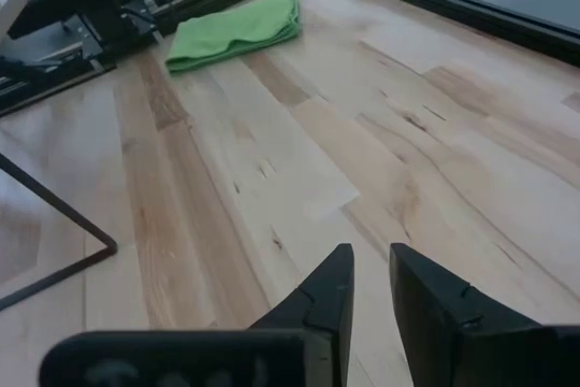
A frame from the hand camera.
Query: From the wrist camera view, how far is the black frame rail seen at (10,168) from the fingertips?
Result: It measures 24.7 cm.
